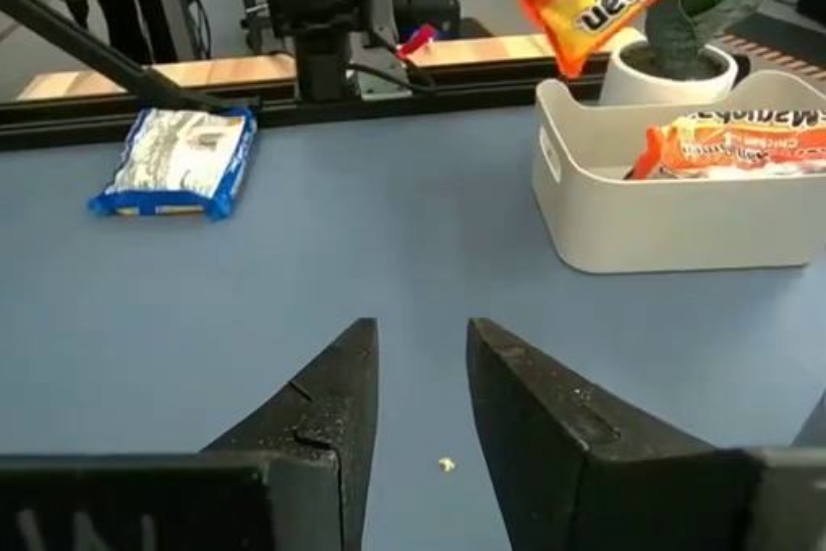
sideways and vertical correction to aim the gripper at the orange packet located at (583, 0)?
right: 9.0 cm and up: 8.5 cm
